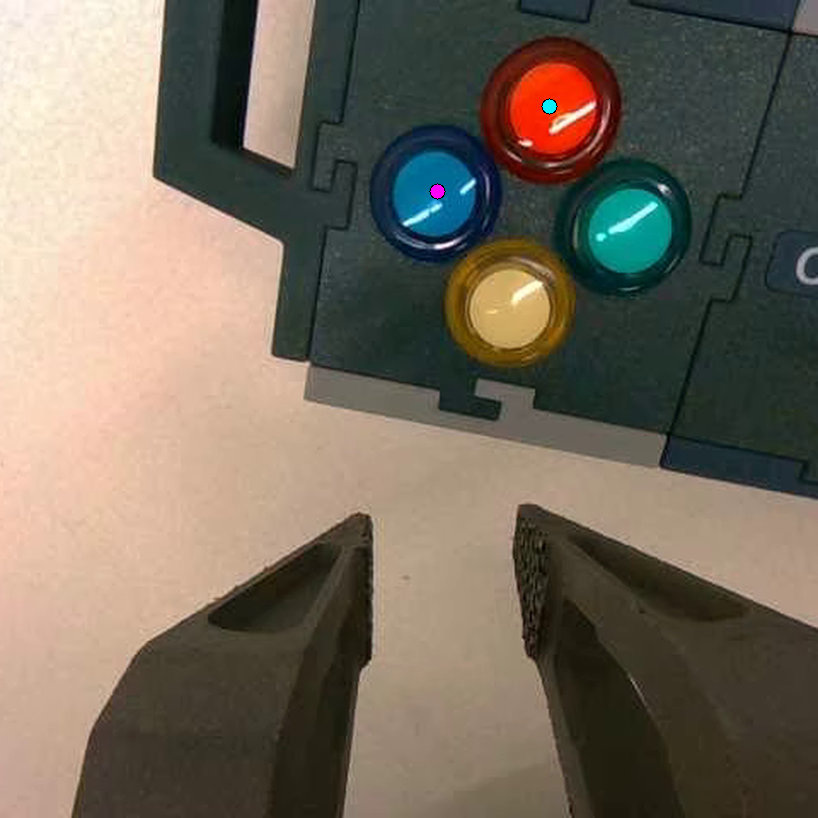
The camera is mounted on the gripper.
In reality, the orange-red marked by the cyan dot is 3 centimeters wide.
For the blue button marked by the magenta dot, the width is 3 centimeters.
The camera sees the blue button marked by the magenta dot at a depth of 17 centimeters.
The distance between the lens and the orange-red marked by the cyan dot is 17 centimeters.
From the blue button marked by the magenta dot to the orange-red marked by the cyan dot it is 3 centimeters.
